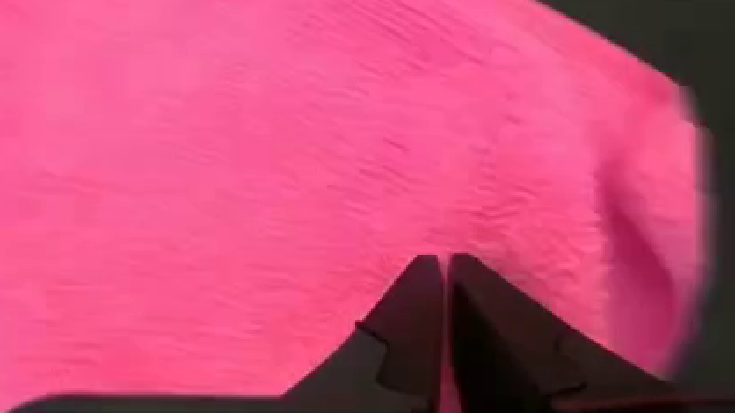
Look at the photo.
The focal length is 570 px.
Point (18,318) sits 5.8 in from the camera.
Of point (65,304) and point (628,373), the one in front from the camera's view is point (628,373).
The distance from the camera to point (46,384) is 5.5 in.
